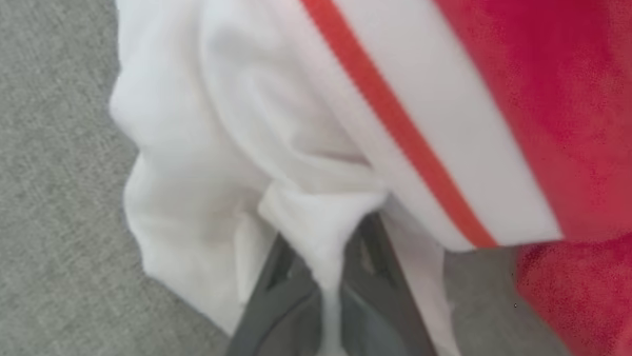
the spot at (118, 273) distance to camera: 114 millimetres
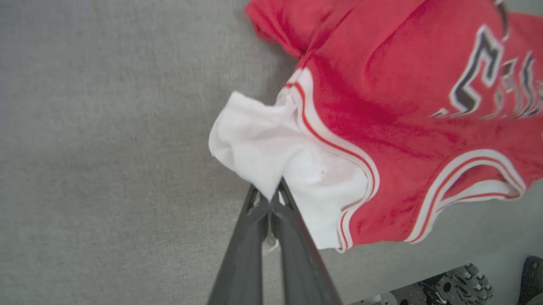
the spot at (365, 239) distance to camera: 160 millimetres
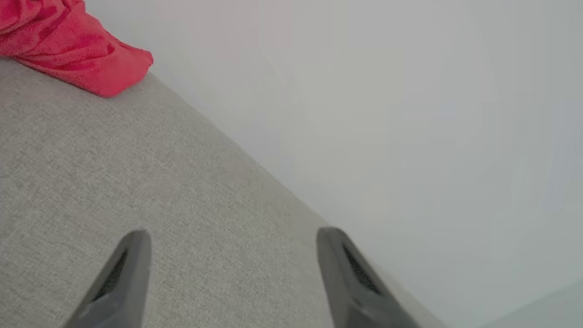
the spot at (142, 46) distance to camera: 529 millimetres
